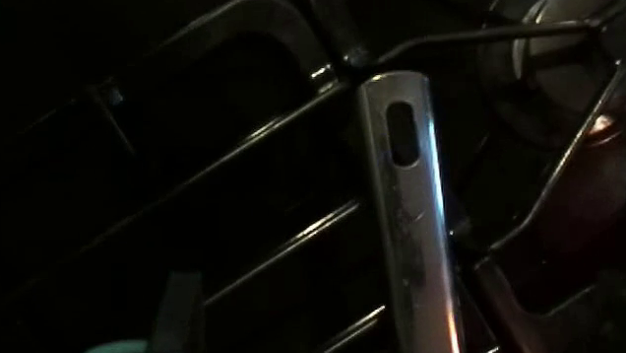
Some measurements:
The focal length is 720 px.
Query: Ranking the spot at pixel x=394, y=237 and the spot at pixel x=587, y=315 by distance from the camera, which comes out farther?
Result: It would be the spot at pixel x=587, y=315.
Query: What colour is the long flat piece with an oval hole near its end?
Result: It is a silvery grey.
Query: The spot at pixel x=277, y=16 — depth? A rough figure will do.
Result: Close to 350mm.
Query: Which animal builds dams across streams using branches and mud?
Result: The beaver
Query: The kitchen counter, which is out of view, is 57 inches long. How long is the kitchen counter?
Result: The kitchen counter is 57 inches long.
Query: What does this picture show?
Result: A dim close-up of a shiny metal handle with an oval hole, lying over dark metal bars that look like a stove grate.
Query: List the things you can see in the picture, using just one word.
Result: Handle
Query: Depth to the spot at pixel x=417, y=263, please. A rough figure will do.
Result: Approximately 265mm.
Query: Not the pixel distance, the real one: how far is the spot at pixel x=587, y=315 from the spot at pixel x=417, y=263? A rough figure will do.
Result: roughly 143mm
